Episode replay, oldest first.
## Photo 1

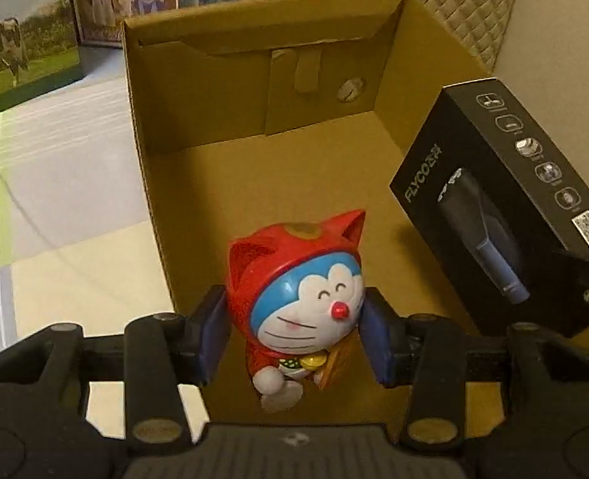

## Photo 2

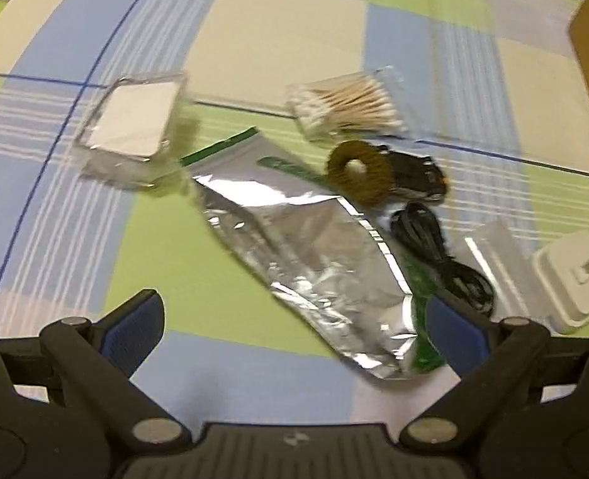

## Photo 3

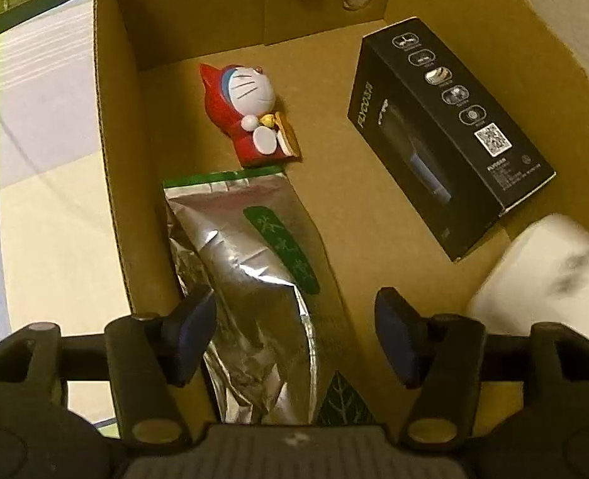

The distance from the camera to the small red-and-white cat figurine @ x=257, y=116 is 28 cm.
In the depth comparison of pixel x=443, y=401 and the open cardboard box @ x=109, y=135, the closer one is pixel x=443, y=401.
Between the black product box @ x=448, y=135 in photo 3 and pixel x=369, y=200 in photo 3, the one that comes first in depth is the black product box @ x=448, y=135 in photo 3.
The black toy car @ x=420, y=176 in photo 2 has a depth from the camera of 32 cm.
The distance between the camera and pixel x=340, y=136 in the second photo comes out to 34 cm.
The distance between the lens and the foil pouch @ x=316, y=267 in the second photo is 26 cm.
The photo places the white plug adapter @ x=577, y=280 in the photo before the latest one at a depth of 28 cm.
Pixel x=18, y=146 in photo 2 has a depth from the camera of 30 cm.
